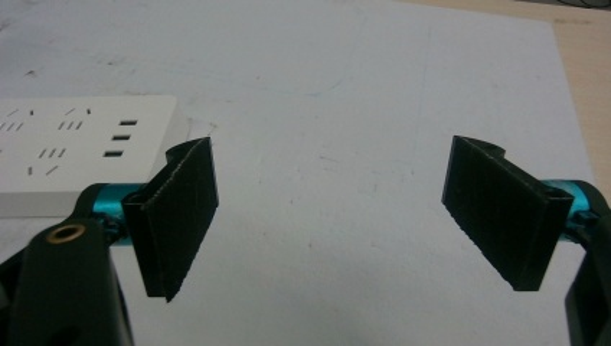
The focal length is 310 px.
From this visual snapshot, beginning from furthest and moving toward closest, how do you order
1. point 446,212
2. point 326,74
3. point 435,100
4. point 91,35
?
point 91,35 → point 326,74 → point 435,100 → point 446,212

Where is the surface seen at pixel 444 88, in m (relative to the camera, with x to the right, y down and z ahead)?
(0.124, -0.074, 0.276)

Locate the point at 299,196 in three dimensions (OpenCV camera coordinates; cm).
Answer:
(-0.4, 1.6, 21.1)

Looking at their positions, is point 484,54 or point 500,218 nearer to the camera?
point 500,218

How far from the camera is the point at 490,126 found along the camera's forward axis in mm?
247

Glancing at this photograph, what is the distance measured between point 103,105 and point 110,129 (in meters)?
0.029

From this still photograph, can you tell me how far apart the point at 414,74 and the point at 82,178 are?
0.274 metres

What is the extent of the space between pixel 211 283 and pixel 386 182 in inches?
5.10

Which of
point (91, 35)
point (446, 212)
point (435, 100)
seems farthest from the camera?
point (91, 35)

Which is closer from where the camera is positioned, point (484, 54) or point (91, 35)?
point (484, 54)

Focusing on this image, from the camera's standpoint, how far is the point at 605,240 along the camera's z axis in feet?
0.218

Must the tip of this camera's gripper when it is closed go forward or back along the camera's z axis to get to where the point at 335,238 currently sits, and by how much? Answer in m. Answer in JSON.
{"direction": "forward", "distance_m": 0.080}

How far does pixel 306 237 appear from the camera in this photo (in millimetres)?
193

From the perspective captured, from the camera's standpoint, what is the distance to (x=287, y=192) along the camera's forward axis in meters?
0.213

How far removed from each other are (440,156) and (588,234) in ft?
0.525

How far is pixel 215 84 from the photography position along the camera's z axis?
0.288 meters

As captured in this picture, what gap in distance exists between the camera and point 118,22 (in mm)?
368

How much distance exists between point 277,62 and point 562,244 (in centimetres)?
26.5

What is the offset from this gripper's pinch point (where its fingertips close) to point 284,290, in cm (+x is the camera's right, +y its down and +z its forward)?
(-2.0, 5.9, 6.2)

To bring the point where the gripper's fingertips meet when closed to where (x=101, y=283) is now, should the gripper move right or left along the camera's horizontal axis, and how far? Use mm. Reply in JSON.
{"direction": "left", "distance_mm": 43}

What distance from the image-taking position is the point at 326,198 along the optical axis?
210 millimetres

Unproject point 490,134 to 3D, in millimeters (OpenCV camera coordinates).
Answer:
(144, -29, 242)

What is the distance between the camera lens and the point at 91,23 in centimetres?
36.6

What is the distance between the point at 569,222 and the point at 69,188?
0.231 metres

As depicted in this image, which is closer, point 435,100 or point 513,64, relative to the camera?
point 435,100

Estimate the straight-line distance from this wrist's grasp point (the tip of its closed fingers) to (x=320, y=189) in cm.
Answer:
10.2

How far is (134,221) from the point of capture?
6.9 cm
